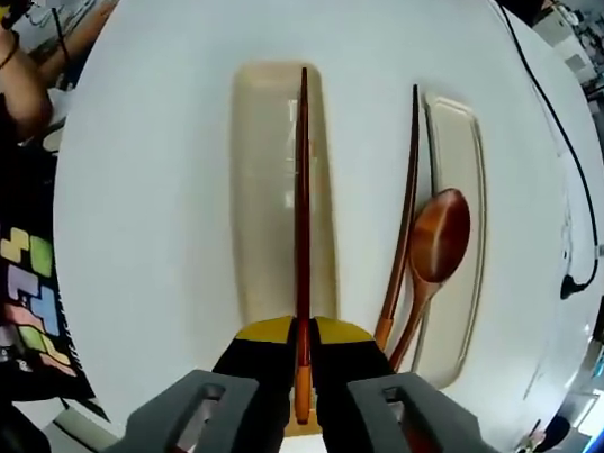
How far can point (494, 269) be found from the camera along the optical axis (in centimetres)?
15.2

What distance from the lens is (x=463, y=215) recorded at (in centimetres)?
12.2

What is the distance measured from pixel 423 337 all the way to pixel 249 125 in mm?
191

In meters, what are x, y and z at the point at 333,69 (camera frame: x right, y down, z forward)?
(0.022, -0.111, 0.140)

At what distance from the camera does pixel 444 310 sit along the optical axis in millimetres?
147

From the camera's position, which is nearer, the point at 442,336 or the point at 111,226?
the point at 111,226

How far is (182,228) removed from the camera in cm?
13.2

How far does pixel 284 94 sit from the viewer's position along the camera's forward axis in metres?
0.14

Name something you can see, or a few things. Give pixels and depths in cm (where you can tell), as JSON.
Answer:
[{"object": "chopstick", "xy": [303, 234]}, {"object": "spoon", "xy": [434, 253], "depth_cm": 12.5}]

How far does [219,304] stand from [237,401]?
9.0 centimetres

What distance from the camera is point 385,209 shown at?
0.468ft

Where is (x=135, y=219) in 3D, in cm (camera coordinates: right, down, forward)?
(-11.0, -0.2, 12.9)

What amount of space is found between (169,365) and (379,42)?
29.9cm

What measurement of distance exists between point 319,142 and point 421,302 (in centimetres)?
12.1

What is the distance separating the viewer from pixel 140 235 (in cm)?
12.9

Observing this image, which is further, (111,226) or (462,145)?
(462,145)

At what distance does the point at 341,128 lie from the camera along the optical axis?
14.0 centimetres
